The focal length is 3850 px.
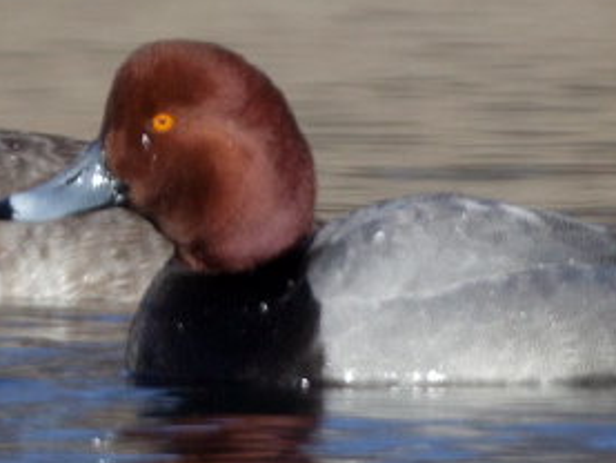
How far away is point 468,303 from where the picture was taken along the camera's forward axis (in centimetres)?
1052

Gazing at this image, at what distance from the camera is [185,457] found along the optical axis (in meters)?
9.74

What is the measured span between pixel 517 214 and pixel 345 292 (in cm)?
56

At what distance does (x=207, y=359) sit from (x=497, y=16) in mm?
9718

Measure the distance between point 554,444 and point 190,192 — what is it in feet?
5.22

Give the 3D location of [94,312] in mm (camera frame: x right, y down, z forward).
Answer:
(-700, 266, 12616)

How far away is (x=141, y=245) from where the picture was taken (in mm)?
13051

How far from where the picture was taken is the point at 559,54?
18.7 m

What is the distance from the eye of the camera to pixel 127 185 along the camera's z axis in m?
11.0

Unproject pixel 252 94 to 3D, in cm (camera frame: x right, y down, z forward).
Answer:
(-16, -39, 1086)

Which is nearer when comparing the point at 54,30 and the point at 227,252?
the point at 227,252

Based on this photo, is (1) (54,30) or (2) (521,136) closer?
(2) (521,136)

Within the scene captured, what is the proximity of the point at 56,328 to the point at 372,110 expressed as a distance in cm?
478

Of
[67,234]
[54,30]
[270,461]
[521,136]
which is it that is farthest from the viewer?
[54,30]

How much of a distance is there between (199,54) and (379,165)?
4.32 metres

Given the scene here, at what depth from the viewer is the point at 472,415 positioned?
1021cm

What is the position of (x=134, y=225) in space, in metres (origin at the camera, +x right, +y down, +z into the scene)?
(-0.59, -0.02, 13.14)

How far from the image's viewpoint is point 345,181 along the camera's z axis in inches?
583

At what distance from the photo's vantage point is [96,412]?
10.4 meters

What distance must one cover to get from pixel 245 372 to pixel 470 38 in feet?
28.7

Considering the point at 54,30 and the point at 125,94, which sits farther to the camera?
the point at 54,30

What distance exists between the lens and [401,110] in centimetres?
1676

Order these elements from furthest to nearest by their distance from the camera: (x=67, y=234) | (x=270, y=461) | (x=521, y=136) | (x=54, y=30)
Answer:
(x=54, y=30) → (x=521, y=136) → (x=67, y=234) → (x=270, y=461)
